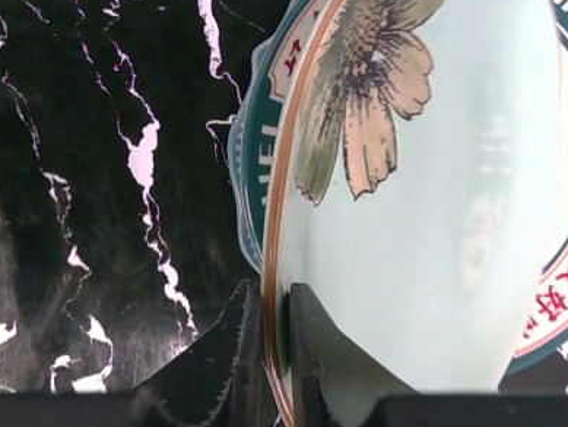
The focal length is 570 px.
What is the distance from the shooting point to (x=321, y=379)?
8.4 cm

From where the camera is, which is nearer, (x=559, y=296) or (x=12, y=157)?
(x=12, y=157)

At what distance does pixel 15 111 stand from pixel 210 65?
83mm

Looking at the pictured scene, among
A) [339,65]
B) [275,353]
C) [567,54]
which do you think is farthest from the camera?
[567,54]

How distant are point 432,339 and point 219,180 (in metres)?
0.115

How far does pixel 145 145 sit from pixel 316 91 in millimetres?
110

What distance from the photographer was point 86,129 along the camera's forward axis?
0.786ft

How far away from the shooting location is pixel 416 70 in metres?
0.184

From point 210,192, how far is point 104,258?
0.055m

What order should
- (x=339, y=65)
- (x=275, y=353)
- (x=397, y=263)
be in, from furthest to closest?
(x=397, y=263), (x=339, y=65), (x=275, y=353)

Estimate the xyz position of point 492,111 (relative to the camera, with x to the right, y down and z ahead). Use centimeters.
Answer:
(7.2, -3.5, 19.9)

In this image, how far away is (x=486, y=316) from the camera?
20.7cm

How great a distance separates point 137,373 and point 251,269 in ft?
0.231

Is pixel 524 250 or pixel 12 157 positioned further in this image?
pixel 12 157

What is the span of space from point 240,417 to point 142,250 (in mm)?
175

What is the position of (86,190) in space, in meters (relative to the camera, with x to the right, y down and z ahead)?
(-0.084, -0.010, 0.243)

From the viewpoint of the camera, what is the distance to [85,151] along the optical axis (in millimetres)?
241

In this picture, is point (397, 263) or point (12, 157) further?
point (12, 157)

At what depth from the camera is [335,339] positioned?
0.332 ft

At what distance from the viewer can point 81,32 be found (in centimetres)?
23.3

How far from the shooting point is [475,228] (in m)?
0.202

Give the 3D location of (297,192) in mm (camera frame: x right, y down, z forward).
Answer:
(4, -6, 159)

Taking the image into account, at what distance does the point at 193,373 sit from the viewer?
0.086m
